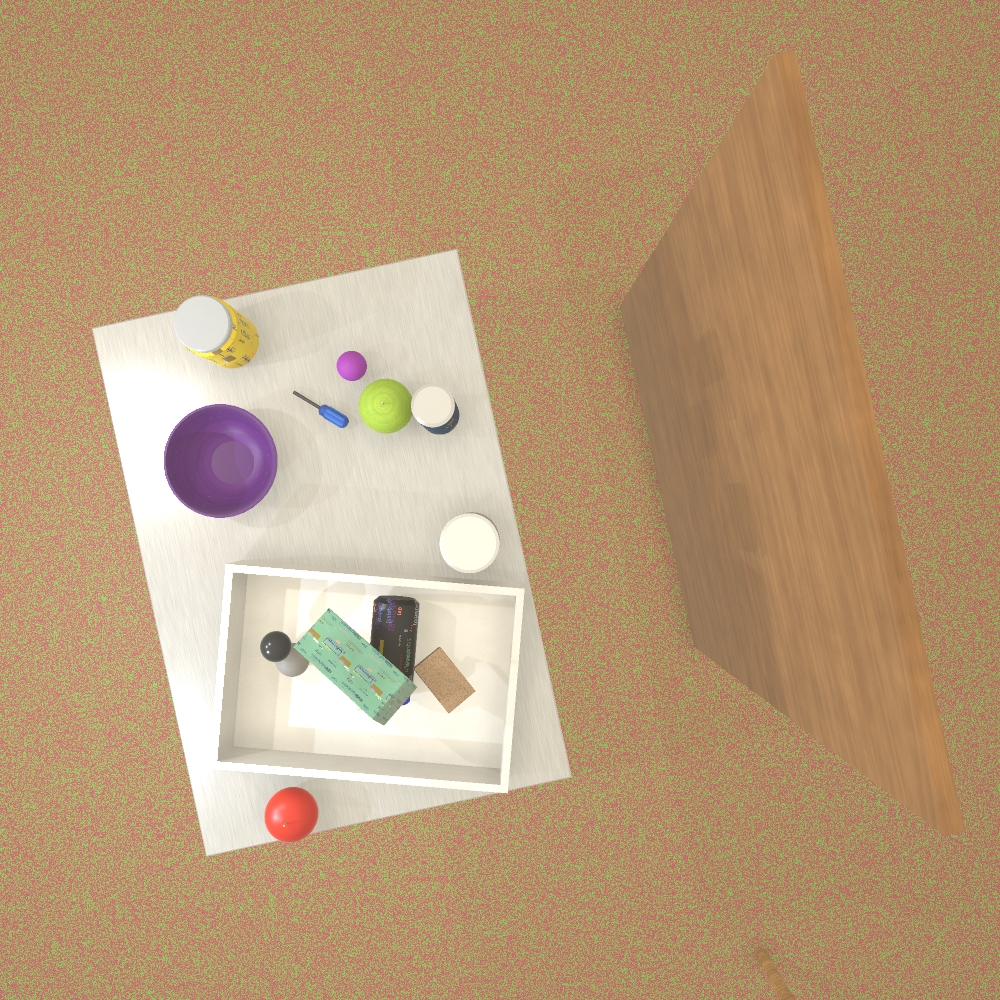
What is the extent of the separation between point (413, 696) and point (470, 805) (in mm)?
844

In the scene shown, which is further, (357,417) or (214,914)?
(214,914)

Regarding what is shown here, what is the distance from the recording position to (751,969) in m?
1.988

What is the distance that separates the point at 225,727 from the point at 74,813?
1041mm

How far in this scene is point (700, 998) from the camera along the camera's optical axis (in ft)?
6.523

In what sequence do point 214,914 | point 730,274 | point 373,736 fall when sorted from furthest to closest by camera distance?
point 214,914 > point 373,736 > point 730,274

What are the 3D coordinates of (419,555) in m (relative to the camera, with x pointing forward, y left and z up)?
(1.246, 0.108, -0.075)

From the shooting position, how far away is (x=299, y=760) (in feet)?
3.952

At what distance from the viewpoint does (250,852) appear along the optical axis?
6.524 ft

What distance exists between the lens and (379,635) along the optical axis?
118.8 centimetres

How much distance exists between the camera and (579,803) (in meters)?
1.989

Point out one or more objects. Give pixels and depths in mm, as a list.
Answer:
- screwdriver (328, 412): 1230 mm
- bowl (220, 460): 1242 mm

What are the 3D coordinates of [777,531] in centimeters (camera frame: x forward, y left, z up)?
(119.1, -35.7, -4.1)

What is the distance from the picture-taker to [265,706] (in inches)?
48.95

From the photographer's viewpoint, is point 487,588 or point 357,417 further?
point 357,417

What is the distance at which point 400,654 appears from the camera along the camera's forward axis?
1186mm

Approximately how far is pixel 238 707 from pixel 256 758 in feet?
0.265

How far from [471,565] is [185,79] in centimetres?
145.2
